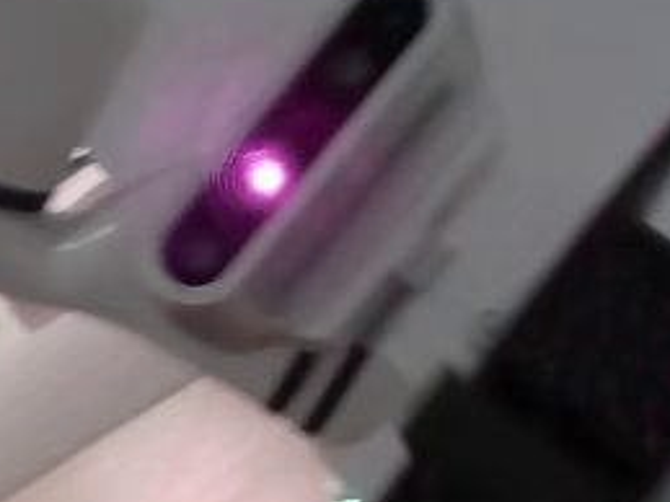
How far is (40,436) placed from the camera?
4345 mm

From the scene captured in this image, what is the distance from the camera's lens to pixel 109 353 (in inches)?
169.89

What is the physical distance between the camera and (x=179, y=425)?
4.17 metres

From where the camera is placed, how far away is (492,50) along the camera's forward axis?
71.7 centimetres

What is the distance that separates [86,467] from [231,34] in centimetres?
370.7

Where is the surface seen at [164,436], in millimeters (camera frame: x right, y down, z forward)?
(-448, 484, 4161)

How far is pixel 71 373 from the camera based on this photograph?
4.31 m

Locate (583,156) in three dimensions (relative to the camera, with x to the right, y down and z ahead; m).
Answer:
(0.117, -0.044, 0.736)

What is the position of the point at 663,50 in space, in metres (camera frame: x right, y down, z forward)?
(0.149, -0.091, 0.708)

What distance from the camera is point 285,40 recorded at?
28.62 inches

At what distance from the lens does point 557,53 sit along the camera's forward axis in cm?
71.5

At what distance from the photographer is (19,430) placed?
170.66 inches

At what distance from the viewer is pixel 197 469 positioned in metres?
3.80
